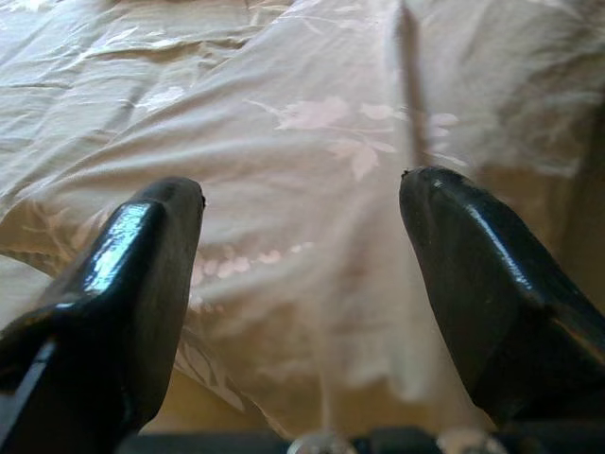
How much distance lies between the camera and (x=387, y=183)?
244 mm

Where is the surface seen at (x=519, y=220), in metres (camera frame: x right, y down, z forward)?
(0.039, -0.001, 0.067)

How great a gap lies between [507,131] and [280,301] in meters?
0.198

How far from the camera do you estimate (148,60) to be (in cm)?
62.7

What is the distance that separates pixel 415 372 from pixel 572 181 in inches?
7.78

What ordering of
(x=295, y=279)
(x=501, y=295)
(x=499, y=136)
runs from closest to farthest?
(x=501, y=295)
(x=295, y=279)
(x=499, y=136)

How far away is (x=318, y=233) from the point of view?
230 mm

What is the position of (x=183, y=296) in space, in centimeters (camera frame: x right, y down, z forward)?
(-2.6, 1.6, 8.4)

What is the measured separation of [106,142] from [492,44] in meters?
0.477

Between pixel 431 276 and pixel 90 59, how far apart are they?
0.751 meters

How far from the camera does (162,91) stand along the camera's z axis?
573 millimetres

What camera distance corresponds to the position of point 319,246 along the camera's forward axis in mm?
223

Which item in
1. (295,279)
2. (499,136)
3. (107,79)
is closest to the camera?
(295,279)

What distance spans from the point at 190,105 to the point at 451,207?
334mm

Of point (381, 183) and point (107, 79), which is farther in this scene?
point (107, 79)

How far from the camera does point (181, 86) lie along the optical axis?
57.4 cm

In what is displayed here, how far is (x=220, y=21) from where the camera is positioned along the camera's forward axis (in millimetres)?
666

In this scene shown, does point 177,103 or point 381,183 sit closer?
point 381,183

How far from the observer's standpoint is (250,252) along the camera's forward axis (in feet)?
0.768

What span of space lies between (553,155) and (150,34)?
673 millimetres

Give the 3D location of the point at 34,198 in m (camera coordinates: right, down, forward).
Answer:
(-0.230, -0.026, 0.324)

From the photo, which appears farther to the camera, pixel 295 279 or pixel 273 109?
pixel 273 109

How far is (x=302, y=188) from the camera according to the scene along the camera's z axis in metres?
0.258
